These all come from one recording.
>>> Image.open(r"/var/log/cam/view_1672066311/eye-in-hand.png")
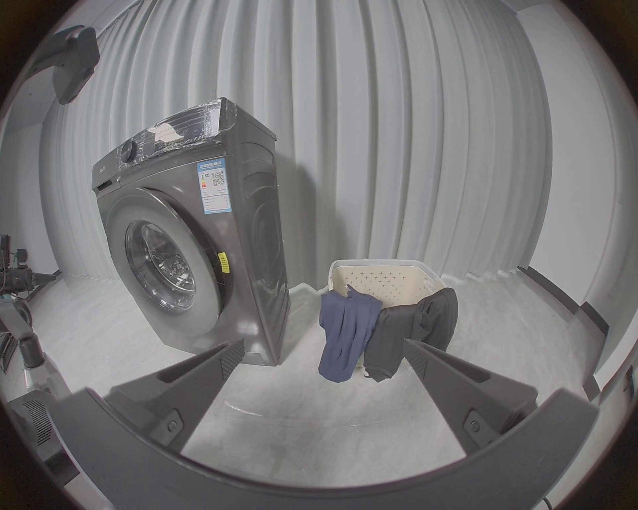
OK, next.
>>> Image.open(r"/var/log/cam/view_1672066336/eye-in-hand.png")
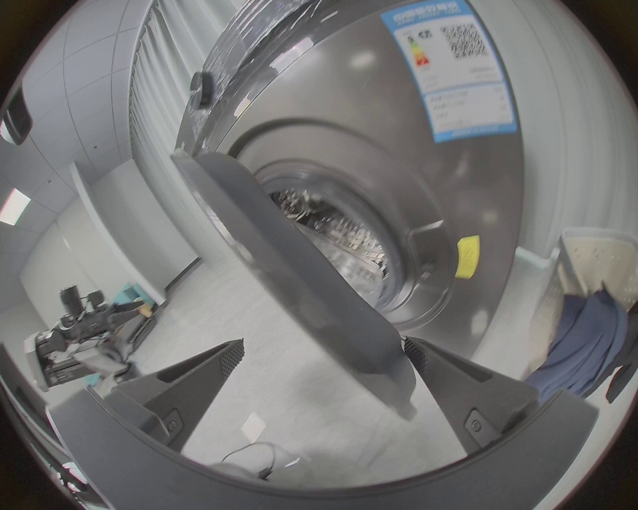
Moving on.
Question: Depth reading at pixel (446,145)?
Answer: About 10.0 cm.

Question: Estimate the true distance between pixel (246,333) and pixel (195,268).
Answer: About 250.9 cm.

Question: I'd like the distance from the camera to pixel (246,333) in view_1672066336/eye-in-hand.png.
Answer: About 95.0 cm.

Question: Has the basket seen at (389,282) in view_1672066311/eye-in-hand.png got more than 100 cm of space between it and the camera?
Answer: No.

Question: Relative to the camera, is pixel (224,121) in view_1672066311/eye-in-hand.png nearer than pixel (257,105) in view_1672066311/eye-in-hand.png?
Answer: Yes.

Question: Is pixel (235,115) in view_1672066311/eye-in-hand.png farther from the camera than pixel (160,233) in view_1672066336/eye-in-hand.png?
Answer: No.

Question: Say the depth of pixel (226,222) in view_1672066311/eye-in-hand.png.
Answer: About 34.2 cm.

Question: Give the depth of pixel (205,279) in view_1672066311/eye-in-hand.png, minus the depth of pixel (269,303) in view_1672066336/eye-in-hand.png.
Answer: -74.3 cm.

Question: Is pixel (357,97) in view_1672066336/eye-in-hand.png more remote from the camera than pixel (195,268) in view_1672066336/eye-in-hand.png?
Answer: No.

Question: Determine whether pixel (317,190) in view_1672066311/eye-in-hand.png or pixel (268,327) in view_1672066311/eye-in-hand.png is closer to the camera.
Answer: Pixel (268,327) in view_1672066311/eye-in-hand.png.

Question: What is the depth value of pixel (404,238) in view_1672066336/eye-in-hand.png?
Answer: About 18.7 cm.

